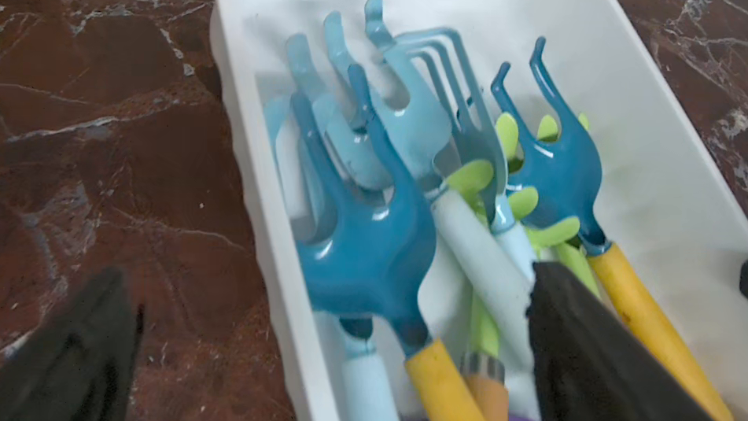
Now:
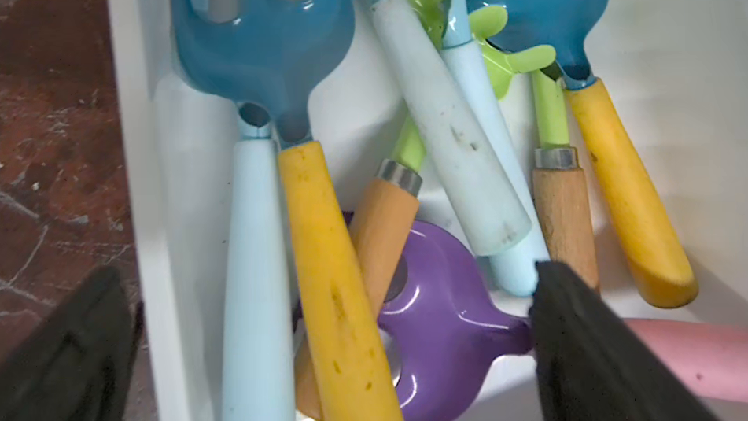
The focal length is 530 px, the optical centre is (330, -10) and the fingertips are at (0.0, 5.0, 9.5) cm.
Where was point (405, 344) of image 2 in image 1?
out of view
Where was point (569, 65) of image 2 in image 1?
[586, 233]
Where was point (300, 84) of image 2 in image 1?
[404, 288]
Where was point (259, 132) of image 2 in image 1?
[368, 345]
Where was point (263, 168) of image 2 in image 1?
[380, 384]
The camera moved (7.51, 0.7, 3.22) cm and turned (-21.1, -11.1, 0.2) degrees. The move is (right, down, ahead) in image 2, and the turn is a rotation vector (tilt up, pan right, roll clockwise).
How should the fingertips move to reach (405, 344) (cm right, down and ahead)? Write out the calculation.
Match in image 1: out of view, so can't triangulate
Depth ≈ 21.9 cm
Right of the camera ≈ 3.1 cm
Down from the camera ≈ 13.7 cm
Offset = (right, down, depth) − fingertips = (3.1, 13.7, 21.9) − (0.0, 5.0, 9.5) = (3.1, 8.7, 12.4) cm
Between the fingers? no
